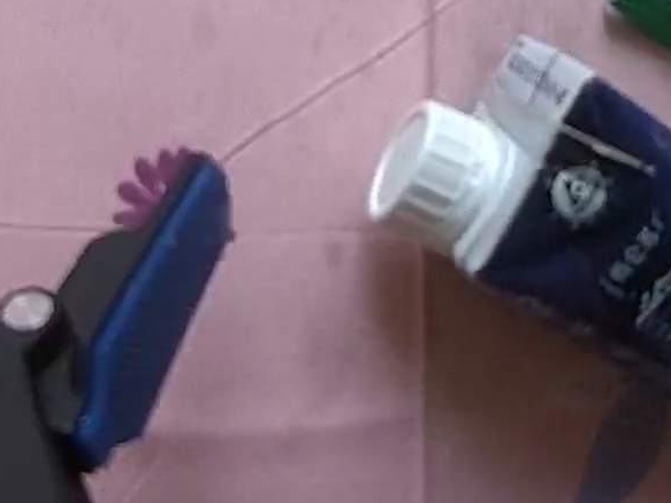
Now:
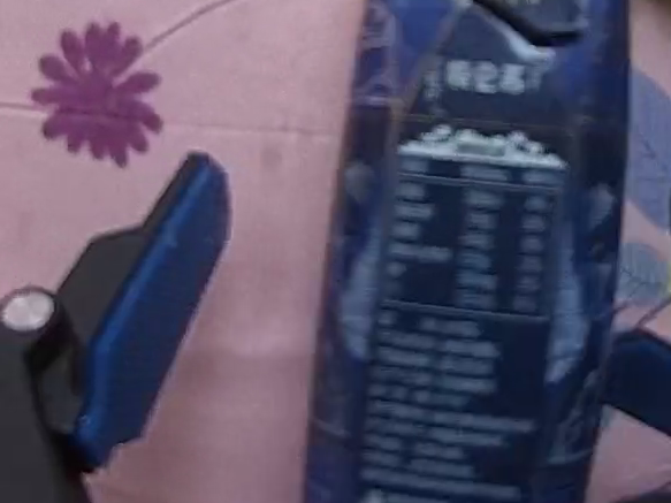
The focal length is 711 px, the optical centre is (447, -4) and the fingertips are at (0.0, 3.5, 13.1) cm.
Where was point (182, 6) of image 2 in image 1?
[245, 126]
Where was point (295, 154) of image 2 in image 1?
[357, 250]
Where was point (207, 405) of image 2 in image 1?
[285, 474]
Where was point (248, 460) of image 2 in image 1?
out of view
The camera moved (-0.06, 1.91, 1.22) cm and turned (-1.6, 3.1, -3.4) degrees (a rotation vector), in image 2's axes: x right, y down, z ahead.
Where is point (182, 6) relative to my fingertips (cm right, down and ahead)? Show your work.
Same point in image 1: (245, 126)
Lens distortion: small
Without the rotation = (245, 126) rotated by (1.6, -3.1, 3.4) degrees = (197, 94)
Shift in y = 94 - 6 = 88 px
Pixels from centre = 94 - (-4) = 98 px
Depth = (focal length * move down - pixels from centre * move ahead) / shift = (711 * 1.91 - 98 * 1.22) / 88 = (1358.01 - 119.56) / 88 = 1238.45 / 88 = 14.1 cm
Right of the camera ≈ -5.5 cm
Down from the camera ≈ 0.2 cm
From the fingertips = (right, down, depth) - fingertips = (-5.5, 0.2, 14.1) - (0.0, 3.5, 13.1) = (-5.5, -3.3, 1.0) cm
Between the fingers? no
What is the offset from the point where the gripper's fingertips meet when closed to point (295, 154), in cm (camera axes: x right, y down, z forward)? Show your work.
Same point in image 1: (357, 250)
Lens distortion: too large to triangulate
Depth ≈ 14.0 cm
Right of the camera = (x - centre x) * depth / focal length = (295 - 447) * 14.0 / 711 = -3.0 cm
Down from the camera = (y - centre y) * depth / focal length = (154 - (-4)) * 14.0 / 711 = 3.1 cm
From the fingertips = (right, down, depth) - fingertips = (-3.0, 3.1, 14.0) - (0.0, 3.5, 13.1) = (-3.0, -0.4, 0.9) cm
Between the fingers? maybe
